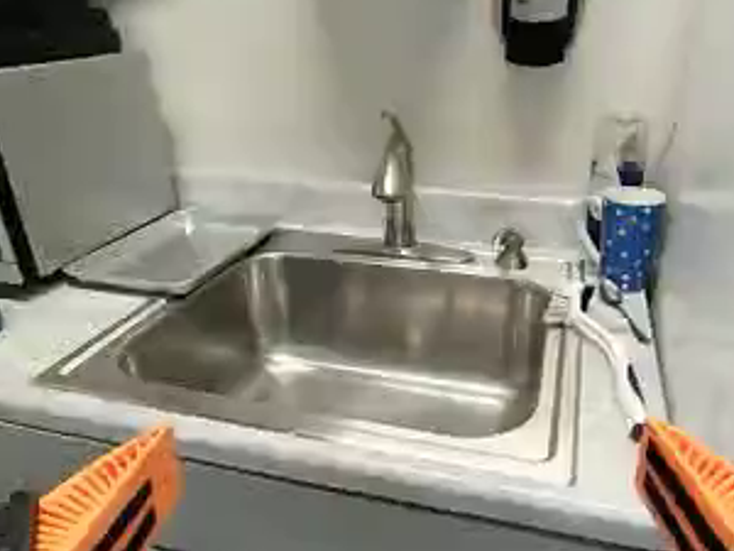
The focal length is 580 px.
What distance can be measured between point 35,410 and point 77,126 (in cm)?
46.1

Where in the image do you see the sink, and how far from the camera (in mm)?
(336, 348), 993 mm

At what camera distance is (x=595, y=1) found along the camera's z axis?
0.82 meters

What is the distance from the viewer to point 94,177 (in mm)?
958

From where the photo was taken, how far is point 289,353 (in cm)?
101.0

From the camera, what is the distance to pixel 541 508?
487 millimetres

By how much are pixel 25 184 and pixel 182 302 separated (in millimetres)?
263

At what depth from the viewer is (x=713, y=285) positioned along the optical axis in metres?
0.47

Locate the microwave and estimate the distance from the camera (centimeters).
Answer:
[84, 155], 93.3 centimeters

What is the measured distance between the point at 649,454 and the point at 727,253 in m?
0.34

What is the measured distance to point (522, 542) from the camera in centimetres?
50.4

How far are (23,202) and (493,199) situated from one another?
2.279ft

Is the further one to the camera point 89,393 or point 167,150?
point 167,150

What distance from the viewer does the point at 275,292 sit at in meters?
1.00

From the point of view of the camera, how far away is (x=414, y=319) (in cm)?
93.1

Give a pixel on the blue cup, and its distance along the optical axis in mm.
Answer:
(627, 243), 791 mm

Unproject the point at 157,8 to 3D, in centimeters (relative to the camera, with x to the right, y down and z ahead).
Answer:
(-35.7, -45.7, 104.6)

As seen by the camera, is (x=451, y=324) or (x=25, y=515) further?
(x=451, y=324)

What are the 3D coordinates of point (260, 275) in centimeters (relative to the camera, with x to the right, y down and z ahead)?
(-17.6, 0.1, 98.6)

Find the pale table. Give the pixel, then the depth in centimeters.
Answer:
[35, 334], 77.7 centimeters
